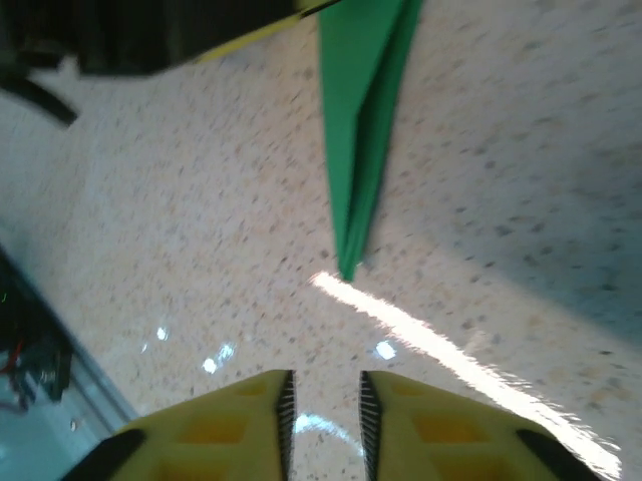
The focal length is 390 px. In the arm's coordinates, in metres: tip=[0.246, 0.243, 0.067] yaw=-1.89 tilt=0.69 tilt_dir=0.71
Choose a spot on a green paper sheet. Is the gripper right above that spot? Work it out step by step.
Green paper sheet: pixel (366, 34)
Where the gripper would land: (426, 321)
Gap right in the image ~ -0.024 m
Gap up in the image ~ 0.104 m
Image right, in the arm's axes = (cos(yaw), sin(yaw)) = (cos(-1.89), sin(-1.89)) = (-0.314, -0.949)
Image up, in the arm's axes = (-sin(yaw), cos(yaw)) = (0.949, -0.314)
Move = gap right * image right + gap up * image up = -0.024 * (-0.314, -0.949) + 0.104 * (0.949, -0.314) = (0.106, -0.010) m
New position = tip + move = (0.246, 0.243) + (0.106, -0.010) = (0.352, 0.233) m
Distance to move = sqrt(0.106**2 + (-0.010)**2) = 0.106 m
Lined up (within 0.02 m)? 0.106 >= 0.02, so no
